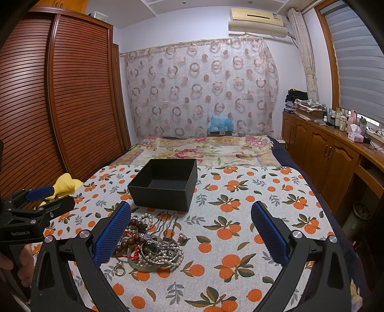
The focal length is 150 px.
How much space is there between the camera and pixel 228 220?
0.839 ft

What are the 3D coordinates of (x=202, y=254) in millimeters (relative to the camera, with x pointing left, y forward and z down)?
(-17, 198, 144)

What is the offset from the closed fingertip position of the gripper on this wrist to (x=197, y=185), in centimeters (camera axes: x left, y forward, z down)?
(-1.4, 23.3, 2.2)

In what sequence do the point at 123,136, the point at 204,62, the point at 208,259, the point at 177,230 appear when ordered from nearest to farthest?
the point at 208,259 → the point at 177,230 → the point at 123,136 → the point at 204,62

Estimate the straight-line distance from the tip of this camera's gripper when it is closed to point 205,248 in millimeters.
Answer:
130

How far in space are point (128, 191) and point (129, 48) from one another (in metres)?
2.53

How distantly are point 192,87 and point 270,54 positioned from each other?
129.3cm

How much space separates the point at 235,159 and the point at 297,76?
1.85 m

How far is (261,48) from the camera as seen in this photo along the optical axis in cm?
147.0

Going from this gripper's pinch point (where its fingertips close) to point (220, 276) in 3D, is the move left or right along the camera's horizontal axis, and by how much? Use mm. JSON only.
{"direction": "right", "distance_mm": 41}

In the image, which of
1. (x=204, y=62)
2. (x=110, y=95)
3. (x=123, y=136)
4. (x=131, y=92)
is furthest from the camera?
(x=131, y=92)

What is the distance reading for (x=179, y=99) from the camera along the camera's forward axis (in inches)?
80.14

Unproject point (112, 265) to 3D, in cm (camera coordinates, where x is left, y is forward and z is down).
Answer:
(13.0, 17.4, 17.1)

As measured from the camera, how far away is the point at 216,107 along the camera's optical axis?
6.668 feet

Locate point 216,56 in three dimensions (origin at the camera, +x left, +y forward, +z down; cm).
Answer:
(-34.6, 168.4, -148.8)

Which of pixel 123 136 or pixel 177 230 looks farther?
pixel 123 136

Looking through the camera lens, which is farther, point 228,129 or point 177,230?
point 228,129

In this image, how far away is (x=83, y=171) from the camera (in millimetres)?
881

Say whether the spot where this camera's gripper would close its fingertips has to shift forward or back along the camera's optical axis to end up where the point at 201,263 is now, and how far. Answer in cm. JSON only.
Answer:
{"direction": "forward", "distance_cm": 5.4}

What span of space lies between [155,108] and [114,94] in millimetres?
994

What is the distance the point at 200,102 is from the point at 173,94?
1.356ft

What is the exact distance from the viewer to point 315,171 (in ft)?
3.70

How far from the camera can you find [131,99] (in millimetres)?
2110

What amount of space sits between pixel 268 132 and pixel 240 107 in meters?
0.58

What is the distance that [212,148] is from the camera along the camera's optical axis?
52.71 inches

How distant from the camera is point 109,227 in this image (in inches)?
2.89

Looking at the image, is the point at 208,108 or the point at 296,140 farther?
the point at 208,108
